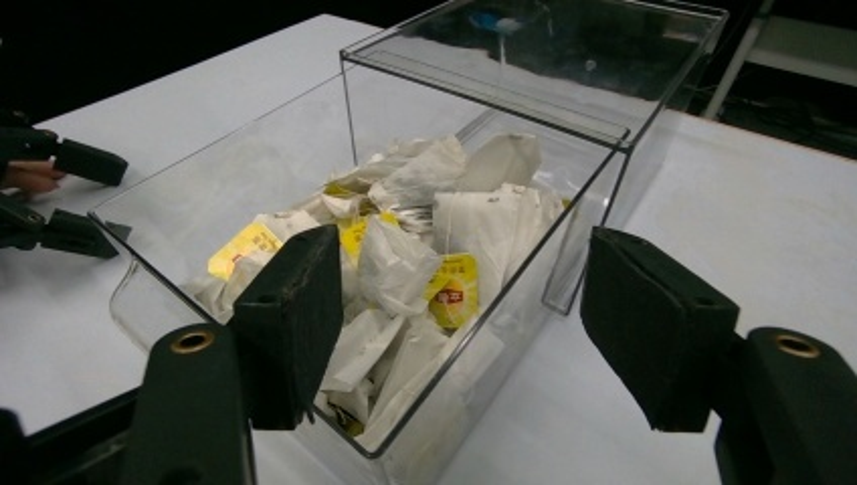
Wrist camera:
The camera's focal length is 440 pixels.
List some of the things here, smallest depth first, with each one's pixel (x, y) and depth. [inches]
tea bag packet: [383, 423], 5.6 in
tea bag packet: [360, 344], 6.0 in
tea bag packet: [395, 267], 6.2 in
tea bag packet: [356, 403], 6.3 in
tea bag packet: [423, 338], 6.6 in
tea bag packet: [378, 374], 6.7 in
tea bag packet: [207, 289], 7.2 in
tea bag packet: [247, 267], 7.3 in
tea bag packet: [538, 209], 7.5 in
tea bag packet: [480, 225], 7.7 in
tea bag packet: [451, 294], 7.7 in
tea bag packet: [253, 237], 7.9 in
tea bag packet: [508, 158], 8.2 in
tea bag packet: [283, 225], 8.4 in
tea bag packet: [338, 207], 8.7 in
tea bag packet: [314, 207], 8.8 in
tea bag packet: [358, 180], 9.0 in
tea bag packet: [439, 166], 9.0 in
clear plastic box: [601, 85], 13.3 in

